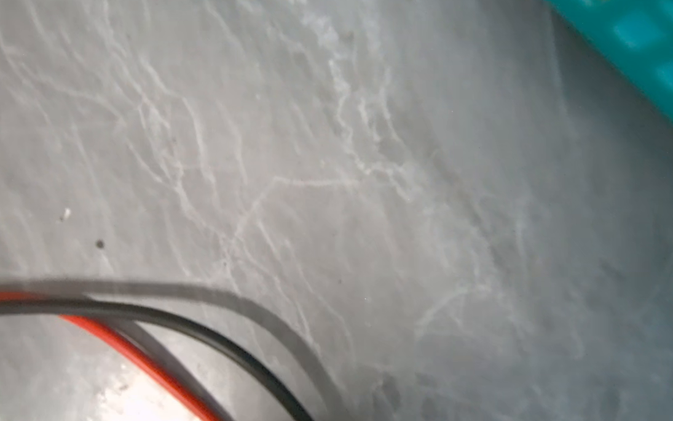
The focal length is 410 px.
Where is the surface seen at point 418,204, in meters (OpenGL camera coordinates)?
(0.018, 0.001, -0.096)

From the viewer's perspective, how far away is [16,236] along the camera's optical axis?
9.4cm

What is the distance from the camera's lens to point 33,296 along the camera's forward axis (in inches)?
3.67

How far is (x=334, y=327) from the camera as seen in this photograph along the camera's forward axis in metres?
0.094

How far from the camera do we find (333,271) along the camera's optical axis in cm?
9.5

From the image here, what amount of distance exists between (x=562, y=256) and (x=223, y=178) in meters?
0.079

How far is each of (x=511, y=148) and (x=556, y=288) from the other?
0.104 ft

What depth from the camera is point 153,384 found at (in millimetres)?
93

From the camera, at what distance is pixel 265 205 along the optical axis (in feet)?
0.312

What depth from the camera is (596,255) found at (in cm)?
9.6

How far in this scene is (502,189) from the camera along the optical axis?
9.6cm

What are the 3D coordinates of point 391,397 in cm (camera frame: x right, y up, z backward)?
(1.3, -4.1, -9.3)

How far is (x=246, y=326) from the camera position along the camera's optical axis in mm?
94

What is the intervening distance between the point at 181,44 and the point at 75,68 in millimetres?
25

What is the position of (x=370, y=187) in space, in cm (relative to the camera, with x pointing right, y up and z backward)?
(0.7, 0.4, -9.6)

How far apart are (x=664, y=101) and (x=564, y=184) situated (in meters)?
0.022

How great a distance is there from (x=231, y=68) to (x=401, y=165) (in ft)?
0.141

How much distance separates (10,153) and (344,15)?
8.2cm
